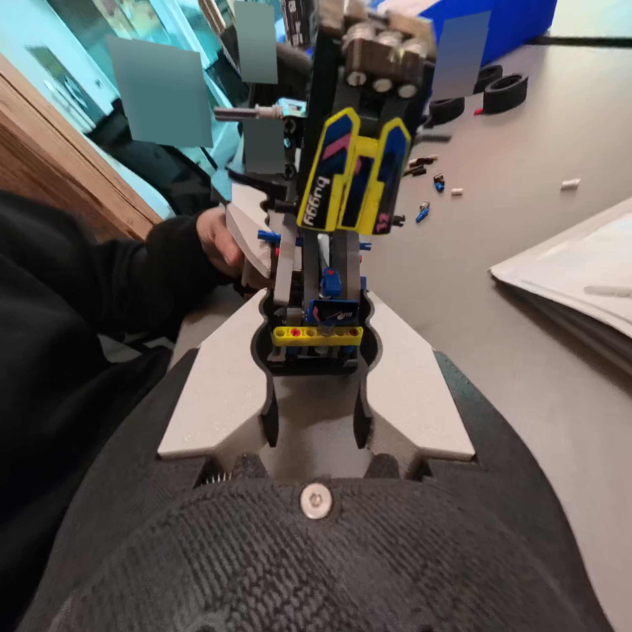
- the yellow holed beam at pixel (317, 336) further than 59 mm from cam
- yes
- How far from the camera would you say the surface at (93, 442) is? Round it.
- roughly 24 cm
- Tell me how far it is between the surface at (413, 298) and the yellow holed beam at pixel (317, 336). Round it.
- roughly 11 cm
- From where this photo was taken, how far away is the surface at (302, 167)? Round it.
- roughly 11 cm
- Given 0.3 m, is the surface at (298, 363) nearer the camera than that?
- yes
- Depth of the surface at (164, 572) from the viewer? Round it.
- roughly 4 cm
